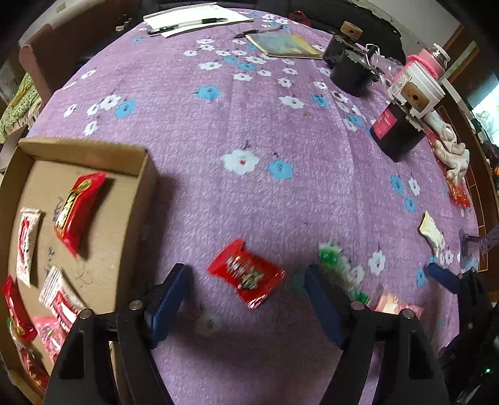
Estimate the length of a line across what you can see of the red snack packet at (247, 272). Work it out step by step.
Actual span ≈ 4.2 cm
Endpoints: (222, 250), (270, 293)
Span in the image = √((270 - 222)² + (293 - 250)²) = 64 px
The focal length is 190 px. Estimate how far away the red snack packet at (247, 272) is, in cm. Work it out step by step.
Depth = focal length · actual span / span in the image = 190 · 4.2 / 64 = 12.5 cm
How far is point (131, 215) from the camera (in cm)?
9.0
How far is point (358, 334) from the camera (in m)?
0.05
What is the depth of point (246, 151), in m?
0.15
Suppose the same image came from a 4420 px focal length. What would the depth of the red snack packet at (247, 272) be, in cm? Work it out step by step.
Depth = focal length · actual span / span in the image = 4420 · 4.2 / 64 = 290.1 cm
